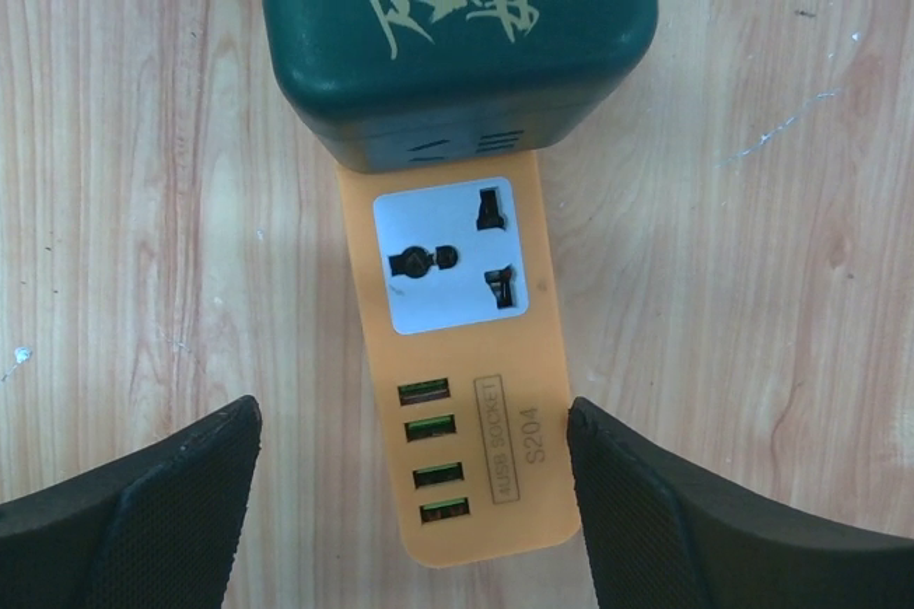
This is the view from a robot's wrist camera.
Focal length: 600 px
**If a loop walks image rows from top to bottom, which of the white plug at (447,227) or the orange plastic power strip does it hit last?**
the orange plastic power strip

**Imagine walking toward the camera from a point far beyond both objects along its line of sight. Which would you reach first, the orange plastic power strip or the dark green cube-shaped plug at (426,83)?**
the orange plastic power strip

